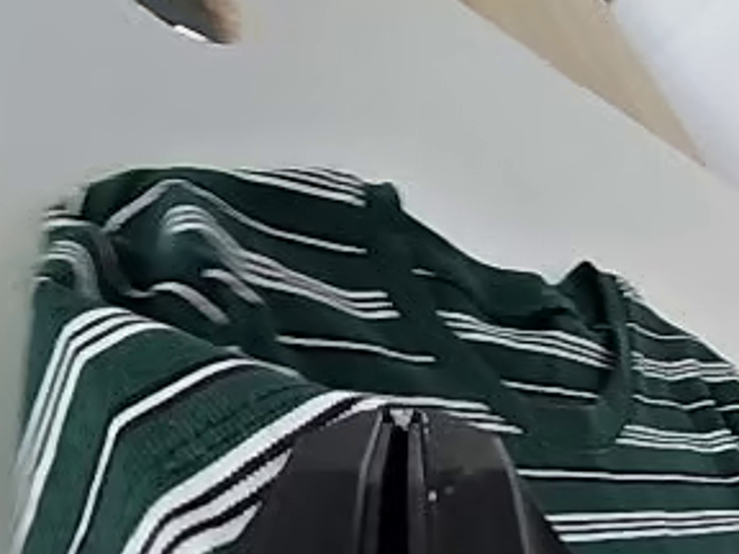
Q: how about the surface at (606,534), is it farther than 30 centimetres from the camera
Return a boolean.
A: false
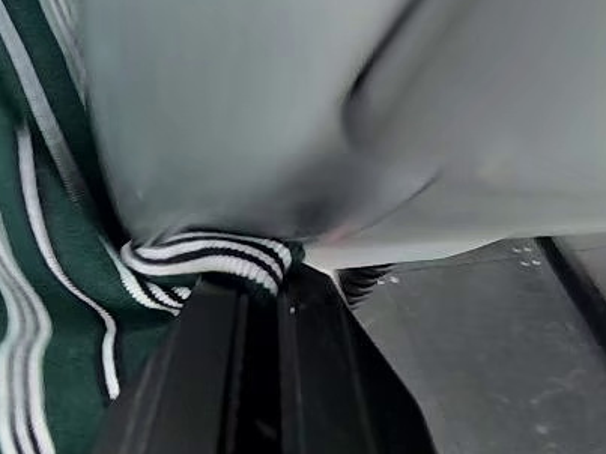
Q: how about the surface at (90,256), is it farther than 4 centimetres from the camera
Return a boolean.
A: true
